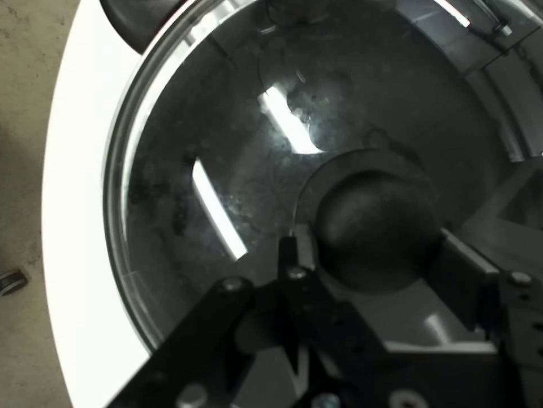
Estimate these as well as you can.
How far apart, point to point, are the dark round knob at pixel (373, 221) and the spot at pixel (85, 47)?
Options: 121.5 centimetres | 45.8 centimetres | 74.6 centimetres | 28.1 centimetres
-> 28.1 centimetres
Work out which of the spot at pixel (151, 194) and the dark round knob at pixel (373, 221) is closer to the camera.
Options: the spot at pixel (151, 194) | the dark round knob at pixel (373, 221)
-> the dark round knob at pixel (373, 221)
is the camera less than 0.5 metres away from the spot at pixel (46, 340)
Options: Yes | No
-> No
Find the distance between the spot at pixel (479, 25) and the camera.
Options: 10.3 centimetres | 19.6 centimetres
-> 19.6 centimetres
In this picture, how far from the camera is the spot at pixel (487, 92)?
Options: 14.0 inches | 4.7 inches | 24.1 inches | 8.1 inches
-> 8.1 inches
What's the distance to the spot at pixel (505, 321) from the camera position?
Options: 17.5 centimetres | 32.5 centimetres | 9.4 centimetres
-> 9.4 centimetres
